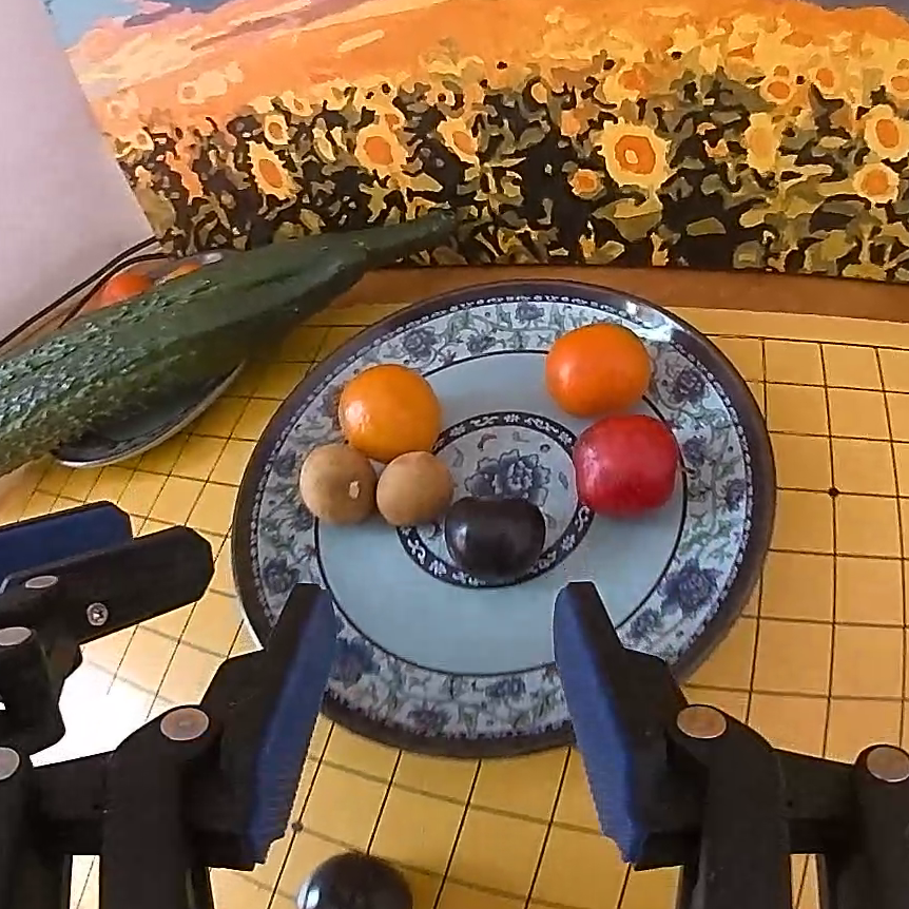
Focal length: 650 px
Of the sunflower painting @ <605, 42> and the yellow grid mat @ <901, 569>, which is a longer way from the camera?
The sunflower painting, it's more distant.

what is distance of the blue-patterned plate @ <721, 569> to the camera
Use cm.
I'd estimate 16.8 centimetres.

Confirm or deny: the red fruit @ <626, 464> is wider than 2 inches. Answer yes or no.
No

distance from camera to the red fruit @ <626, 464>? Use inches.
It's roughly 6.9 inches from the lens.

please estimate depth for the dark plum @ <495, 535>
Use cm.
It's about 18.1 centimetres away.

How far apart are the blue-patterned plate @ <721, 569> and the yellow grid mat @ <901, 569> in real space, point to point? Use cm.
6.2 centimetres

